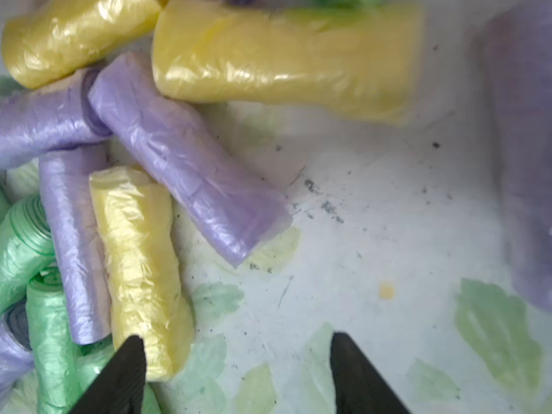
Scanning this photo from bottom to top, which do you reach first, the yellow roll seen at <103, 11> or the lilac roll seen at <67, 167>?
The lilac roll

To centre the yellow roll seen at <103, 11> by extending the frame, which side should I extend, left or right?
Left

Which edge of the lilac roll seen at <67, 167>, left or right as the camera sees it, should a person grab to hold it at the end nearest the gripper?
Right

